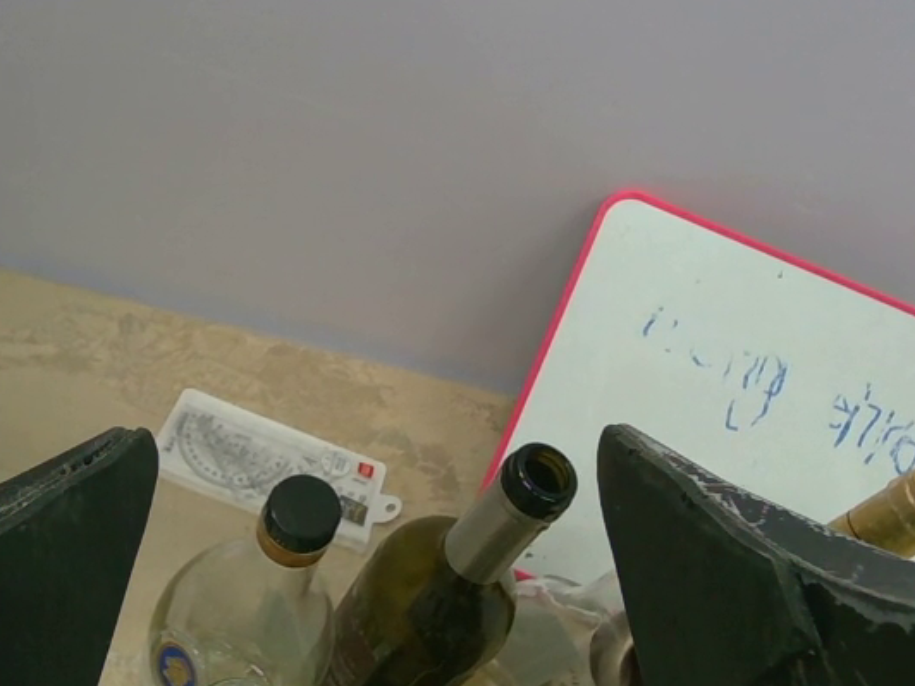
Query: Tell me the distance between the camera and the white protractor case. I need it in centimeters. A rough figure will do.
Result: 57
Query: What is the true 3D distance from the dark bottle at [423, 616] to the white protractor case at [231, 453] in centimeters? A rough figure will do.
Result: 28
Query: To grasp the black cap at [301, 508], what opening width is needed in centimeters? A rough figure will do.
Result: 3
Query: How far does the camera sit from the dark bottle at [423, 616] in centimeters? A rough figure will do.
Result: 32
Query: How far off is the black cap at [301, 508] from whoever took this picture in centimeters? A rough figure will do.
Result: 27
